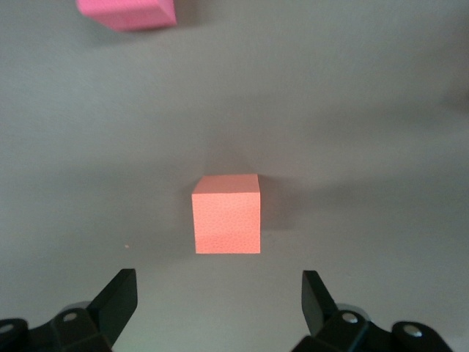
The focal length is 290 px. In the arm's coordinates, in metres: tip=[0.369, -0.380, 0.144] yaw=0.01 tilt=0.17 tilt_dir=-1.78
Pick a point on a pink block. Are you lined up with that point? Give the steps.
Pink block: at (225, 199)
Spot straight below the gripper: (228, 225)
Gap right in the image ~ -0.002 m
Gap up in the image ~ 0.024 m
Image right, in the arm's axes = (cos(yaw), sin(yaw)) = (cos(0.01), sin(0.01)) = (1.000, 0.010)
Image up, in the arm's axes = (-sin(yaw), cos(yaw)) = (-0.010, 1.000)
Move = gap right * image right + gap up * image up = -0.002 * (1.000, 0.010) + 0.024 * (-0.010, 1.000) = (-0.002, 0.024) m
Target = tip + move = (0.369, -0.380) + (-0.002, 0.024) = (0.367, -0.356) m
Length of the move = sqrt((-0.002)**2 + 0.024**2) = 0.024 m
Lined up (within 0.02 m)? 0.024 >= 0.02, so no
